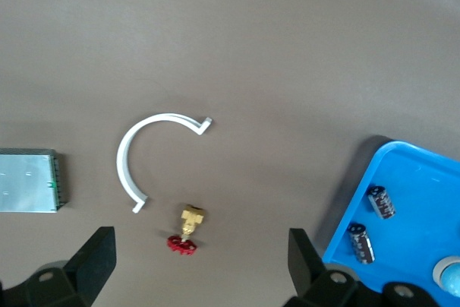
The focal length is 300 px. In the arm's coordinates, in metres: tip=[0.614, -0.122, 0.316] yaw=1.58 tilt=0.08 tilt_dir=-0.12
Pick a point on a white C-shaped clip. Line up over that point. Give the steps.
White C-shaped clip: pixel (198, 127)
Where the gripper would land: (216, 137)
Gap right in the image ≈ -0.027 m
Gap up in the image ≈ 0.020 m
Image right, in the arm's axes = (cos(yaw), sin(yaw)) = (cos(1.58), sin(1.58)) = (-0.009, 1.000)
Image up, in the arm's axes = (-sin(yaw), cos(yaw)) = (-1.000, -0.009)
Move = gap right * image right + gap up * image up = -0.027 * (-0.009, 1.000) + 0.020 * (-1.000, -0.009) = (-0.020, -0.027) m
Target = tip + move = (0.614, -0.122) + (-0.020, -0.027) = (0.594, -0.149) m
Distance to move = sqrt((-0.020)^2 + (-0.027)^2) = 0.034 m
Lined up already (within 0.02 m)? 0.034 >= 0.02, so no
